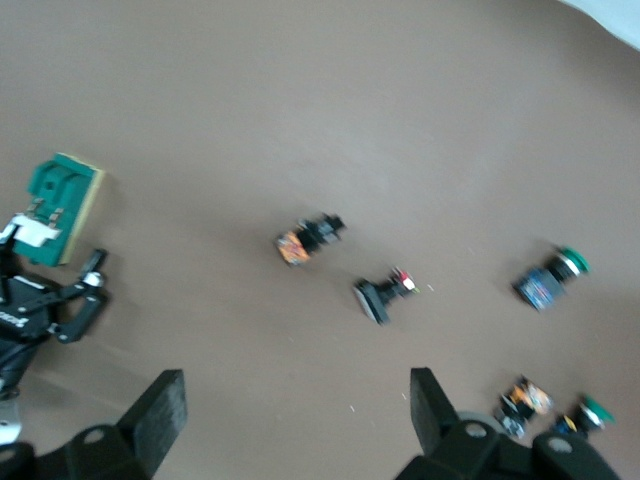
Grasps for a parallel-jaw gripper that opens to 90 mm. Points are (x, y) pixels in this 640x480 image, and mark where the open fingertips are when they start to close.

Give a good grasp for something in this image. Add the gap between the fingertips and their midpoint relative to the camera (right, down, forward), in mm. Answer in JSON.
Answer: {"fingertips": [[350, 279], [406, 307]], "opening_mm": 75, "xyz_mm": [67, 62, 463]}

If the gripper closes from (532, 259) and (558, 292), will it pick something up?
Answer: Yes

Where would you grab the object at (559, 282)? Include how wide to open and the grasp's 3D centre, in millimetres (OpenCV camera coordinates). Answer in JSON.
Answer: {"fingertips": [[532, 310], [564, 243]], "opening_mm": 90, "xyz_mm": [275, 43, 468]}

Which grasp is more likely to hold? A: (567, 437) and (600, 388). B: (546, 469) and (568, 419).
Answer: A

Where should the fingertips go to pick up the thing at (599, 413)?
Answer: [[570, 438], [590, 385]]

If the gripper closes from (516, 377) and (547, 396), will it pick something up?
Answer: Yes

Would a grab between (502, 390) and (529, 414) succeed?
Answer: Yes

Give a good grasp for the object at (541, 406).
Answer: [[487, 401], [553, 401]]

